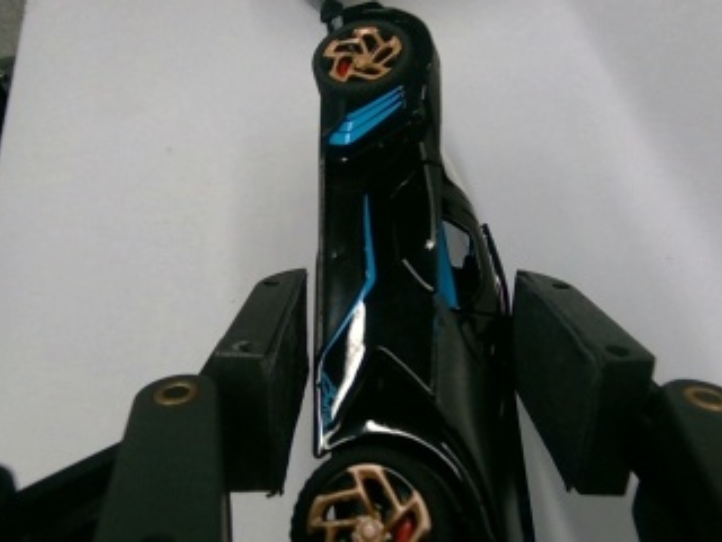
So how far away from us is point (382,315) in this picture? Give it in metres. About 0.084 metres from the camera.
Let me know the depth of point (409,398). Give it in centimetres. The depth is 7.6 centimetres.
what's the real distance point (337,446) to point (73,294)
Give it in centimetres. I'd say 12.1 centimetres.
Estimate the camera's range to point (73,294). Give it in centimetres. Around 15.5 centimetres.
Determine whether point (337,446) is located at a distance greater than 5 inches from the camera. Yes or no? no
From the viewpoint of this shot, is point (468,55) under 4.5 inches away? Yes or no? no
